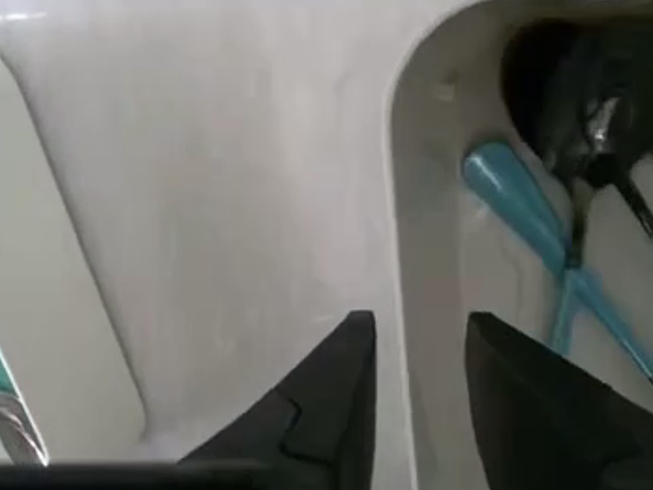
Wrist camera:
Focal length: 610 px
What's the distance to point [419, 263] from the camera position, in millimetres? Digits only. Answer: 215
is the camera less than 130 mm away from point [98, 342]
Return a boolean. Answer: false
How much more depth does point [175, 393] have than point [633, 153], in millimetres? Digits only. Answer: 95
